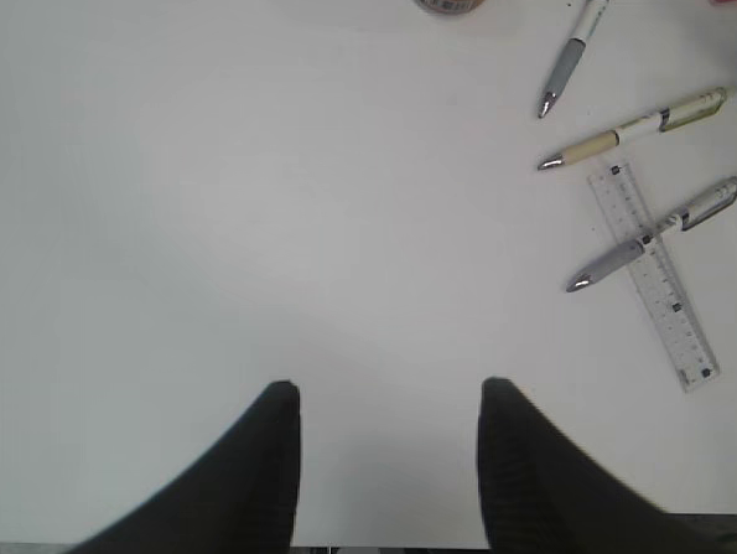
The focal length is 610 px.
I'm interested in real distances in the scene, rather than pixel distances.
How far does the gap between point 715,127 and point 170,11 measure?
0.363 metres

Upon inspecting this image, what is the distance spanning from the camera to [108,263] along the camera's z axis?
0.370 m

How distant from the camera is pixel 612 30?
1.323ft

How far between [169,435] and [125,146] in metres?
0.176

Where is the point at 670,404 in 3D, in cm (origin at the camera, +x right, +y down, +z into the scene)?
(19.8, 8.4, 40.1)

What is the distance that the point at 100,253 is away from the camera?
1.214ft

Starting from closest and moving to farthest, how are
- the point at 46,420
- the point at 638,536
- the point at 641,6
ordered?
the point at 638,536 → the point at 46,420 → the point at 641,6

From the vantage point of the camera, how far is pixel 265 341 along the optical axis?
0.378 m

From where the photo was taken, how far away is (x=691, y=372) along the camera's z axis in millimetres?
403

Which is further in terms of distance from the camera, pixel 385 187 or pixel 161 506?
pixel 385 187

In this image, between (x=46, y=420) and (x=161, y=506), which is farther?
(x=46, y=420)

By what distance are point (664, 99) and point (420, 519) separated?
0.317 m

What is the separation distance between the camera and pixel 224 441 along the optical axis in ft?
0.309

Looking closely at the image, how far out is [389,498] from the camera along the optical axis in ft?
1.258

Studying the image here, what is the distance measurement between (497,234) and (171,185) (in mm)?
207

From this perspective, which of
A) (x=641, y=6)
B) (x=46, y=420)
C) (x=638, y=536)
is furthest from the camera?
(x=641, y=6)

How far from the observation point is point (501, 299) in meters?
0.392

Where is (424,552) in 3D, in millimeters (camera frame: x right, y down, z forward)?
(36, 178, 401)

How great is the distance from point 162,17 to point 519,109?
232 mm

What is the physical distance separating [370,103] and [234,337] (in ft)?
0.559

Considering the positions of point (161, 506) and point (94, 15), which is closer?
point (161, 506)

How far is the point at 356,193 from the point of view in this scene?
385mm

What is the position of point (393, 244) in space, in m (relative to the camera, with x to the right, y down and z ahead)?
(0.016, -0.021, 0.386)
